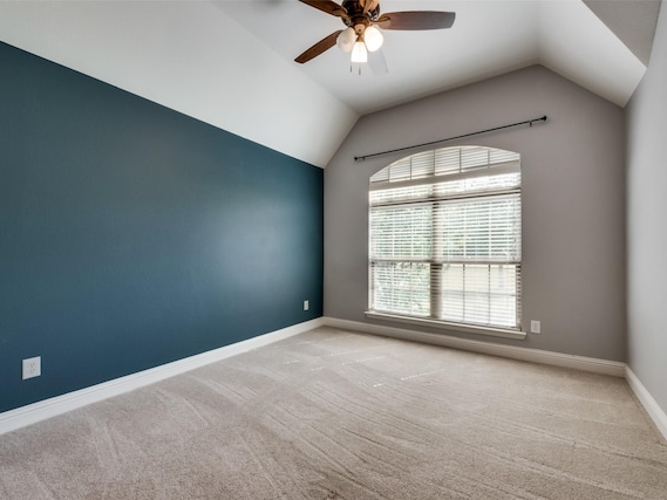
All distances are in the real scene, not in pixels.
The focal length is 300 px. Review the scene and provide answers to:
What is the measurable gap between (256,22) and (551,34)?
2407mm

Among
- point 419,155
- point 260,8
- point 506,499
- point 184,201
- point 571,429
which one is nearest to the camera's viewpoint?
point 506,499

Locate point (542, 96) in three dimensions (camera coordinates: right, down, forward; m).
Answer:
(2.07, -1.52, 2.89)

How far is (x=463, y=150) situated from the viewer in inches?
131

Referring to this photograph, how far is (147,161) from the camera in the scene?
259 centimetres

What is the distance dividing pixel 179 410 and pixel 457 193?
329 centimetres

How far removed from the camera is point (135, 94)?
8.22 ft

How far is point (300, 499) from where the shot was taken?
132cm

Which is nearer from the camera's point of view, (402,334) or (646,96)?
(646,96)

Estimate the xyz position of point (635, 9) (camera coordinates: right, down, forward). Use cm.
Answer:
(186, -148, 178)

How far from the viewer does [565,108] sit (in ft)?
9.08

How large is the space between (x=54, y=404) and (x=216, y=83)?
9.21 feet

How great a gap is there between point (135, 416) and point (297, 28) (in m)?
3.18

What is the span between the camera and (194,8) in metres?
2.21

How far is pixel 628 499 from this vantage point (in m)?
1.29

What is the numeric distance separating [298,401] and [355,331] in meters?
1.95

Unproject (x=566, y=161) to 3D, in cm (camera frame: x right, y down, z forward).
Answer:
(222, -84, 276)

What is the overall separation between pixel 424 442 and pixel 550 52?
130 inches

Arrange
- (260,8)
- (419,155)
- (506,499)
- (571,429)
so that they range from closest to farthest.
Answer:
(506,499)
(571,429)
(260,8)
(419,155)

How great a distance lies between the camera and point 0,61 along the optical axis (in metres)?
1.89

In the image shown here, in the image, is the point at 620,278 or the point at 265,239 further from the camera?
the point at 265,239

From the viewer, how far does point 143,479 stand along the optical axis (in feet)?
4.77

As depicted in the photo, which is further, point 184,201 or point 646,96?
point 184,201
